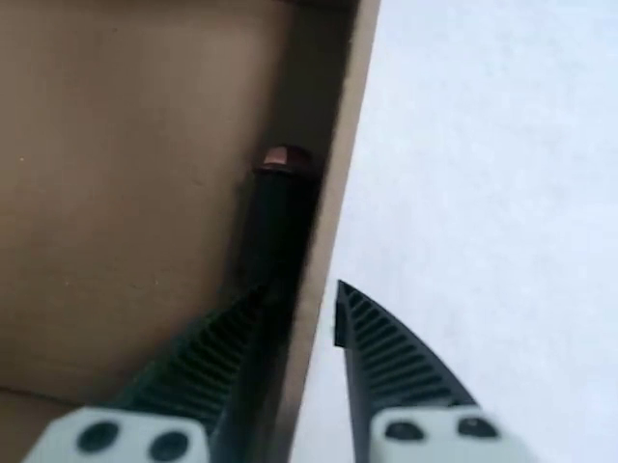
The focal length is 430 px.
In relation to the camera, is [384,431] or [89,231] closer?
[384,431]

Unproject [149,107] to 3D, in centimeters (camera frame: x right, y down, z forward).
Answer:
(-5.7, -4.2, 14.8)

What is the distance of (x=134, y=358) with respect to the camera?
13.8 centimetres

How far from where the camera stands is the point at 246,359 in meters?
0.101

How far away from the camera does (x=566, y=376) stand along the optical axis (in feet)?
0.465

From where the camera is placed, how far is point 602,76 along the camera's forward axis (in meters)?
0.156

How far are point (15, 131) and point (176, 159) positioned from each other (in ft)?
0.179

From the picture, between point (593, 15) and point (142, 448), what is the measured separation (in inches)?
7.63

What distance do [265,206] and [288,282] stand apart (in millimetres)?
24

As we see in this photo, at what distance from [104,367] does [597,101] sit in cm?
18.9

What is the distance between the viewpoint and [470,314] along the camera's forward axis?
0.144 metres

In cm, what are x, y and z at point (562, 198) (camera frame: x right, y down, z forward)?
(8.4, -1.1, 15.0)

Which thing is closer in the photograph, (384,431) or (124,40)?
(384,431)

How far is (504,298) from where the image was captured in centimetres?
14.5

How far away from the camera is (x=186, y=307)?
0.138 m

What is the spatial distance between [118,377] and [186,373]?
0.058m

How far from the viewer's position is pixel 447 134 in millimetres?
152

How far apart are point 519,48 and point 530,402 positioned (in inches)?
4.81

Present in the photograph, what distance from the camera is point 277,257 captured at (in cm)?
12.9

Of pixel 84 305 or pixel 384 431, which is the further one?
pixel 84 305

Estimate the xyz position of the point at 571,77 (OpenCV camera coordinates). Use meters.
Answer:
(0.090, -0.055, 0.156)

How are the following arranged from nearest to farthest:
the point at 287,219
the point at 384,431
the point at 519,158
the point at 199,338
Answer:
the point at 384,431
the point at 199,338
the point at 287,219
the point at 519,158

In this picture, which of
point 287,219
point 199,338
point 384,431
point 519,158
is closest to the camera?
point 384,431
